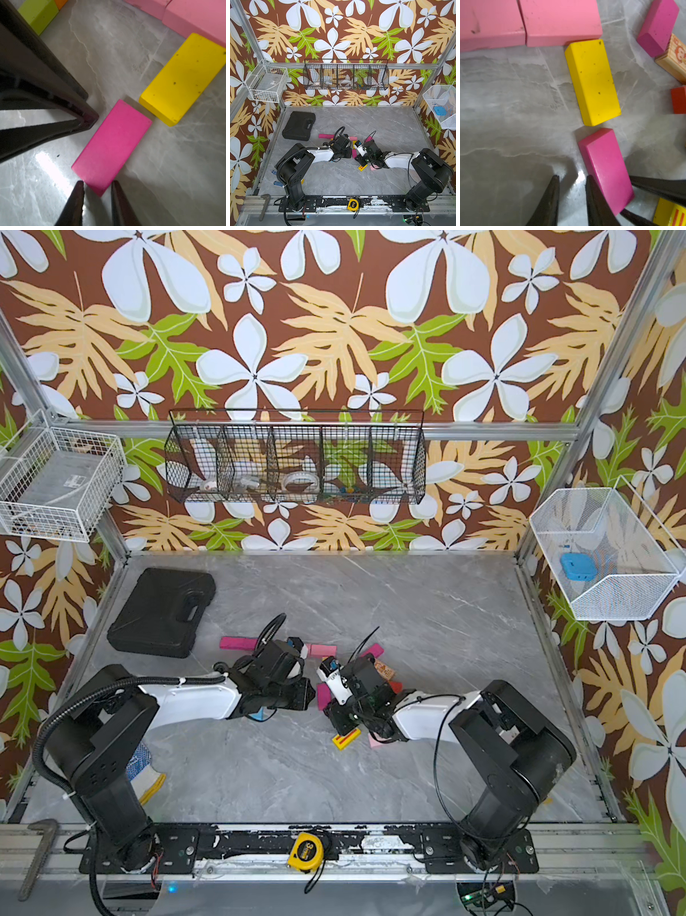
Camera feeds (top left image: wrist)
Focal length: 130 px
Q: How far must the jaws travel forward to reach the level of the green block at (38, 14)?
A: ~9.9 centimetres
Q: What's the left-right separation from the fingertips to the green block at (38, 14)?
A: 6.2 centimetres left
